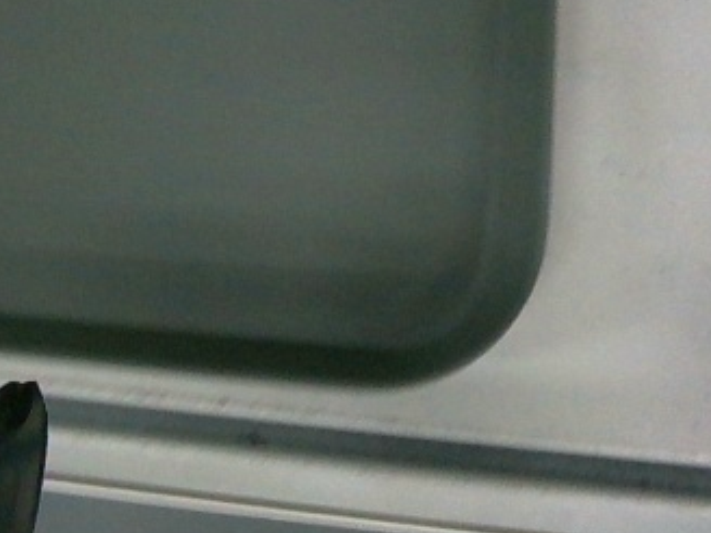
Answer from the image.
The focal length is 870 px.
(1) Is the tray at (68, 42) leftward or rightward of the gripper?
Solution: left
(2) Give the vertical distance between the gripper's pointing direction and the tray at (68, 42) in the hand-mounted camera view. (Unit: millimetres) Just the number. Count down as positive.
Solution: -4
